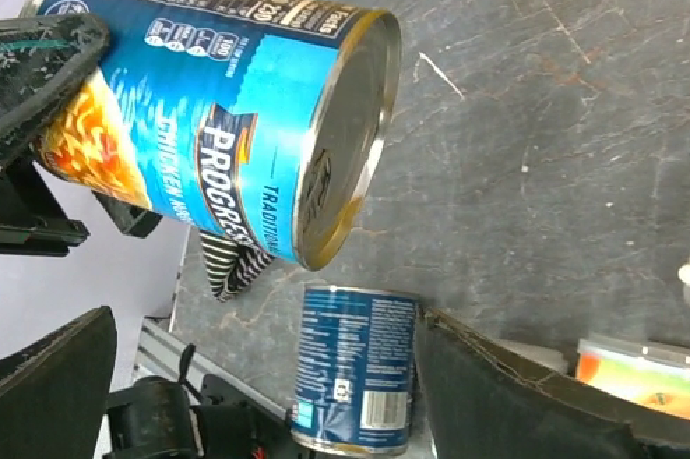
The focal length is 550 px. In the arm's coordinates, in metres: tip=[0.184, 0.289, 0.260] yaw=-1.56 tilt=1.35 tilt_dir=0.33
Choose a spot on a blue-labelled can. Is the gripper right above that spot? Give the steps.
Blue-labelled can: at (351, 410)
Spot straight below the gripper: (581, 368)
Offset right in the picture ≈ -0.147 m
Offset up in the picture ≈ -0.014 m
Picture right, in the arm's axes = (cos(yaw), sin(yaw)) = (cos(-1.56), sin(-1.56)) = (0.011, -1.000)
Picture up, in the arm's axes = (-sin(yaw), cos(yaw)) = (1.000, 0.011)
Move = offset right * picture right + offset up * picture up = -0.147 * (0.011, -1.000) + (-0.014) * (1.000, 0.011) = (-0.016, 0.147) m
Goal = tip + move = (0.184, 0.289) + (-0.016, 0.147) = (0.168, 0.436) m
Distance to move = sqrt((-0.016)^2 + 0.147^2) = 0.148 m
Lined up (within 0.02 m)? 0.148 >= 0.02, so no
